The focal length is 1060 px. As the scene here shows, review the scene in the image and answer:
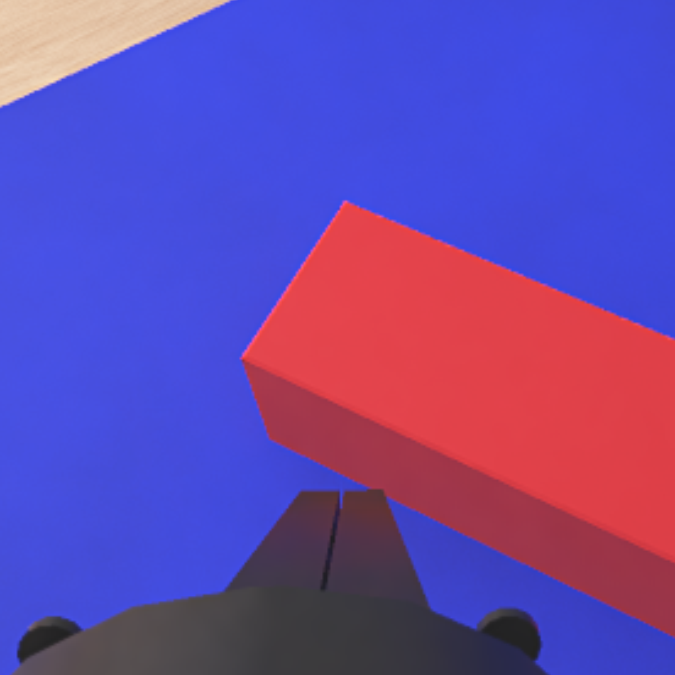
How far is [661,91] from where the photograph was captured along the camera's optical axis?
0.920 ft

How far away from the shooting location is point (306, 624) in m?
0.071

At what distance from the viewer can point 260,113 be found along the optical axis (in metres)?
0.287

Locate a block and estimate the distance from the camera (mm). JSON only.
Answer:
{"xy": [541, 426], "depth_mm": 193}

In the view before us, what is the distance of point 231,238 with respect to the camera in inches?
10.59

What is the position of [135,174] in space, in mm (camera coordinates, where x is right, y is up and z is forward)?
(-52, 43, 280)

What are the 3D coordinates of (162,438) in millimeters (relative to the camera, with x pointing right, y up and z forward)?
(-39, -23, 245)

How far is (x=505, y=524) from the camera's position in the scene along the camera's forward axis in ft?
0.685

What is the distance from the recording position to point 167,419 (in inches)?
9.73

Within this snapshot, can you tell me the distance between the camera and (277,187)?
275 mm

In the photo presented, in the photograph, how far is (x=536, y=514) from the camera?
0.195 metres
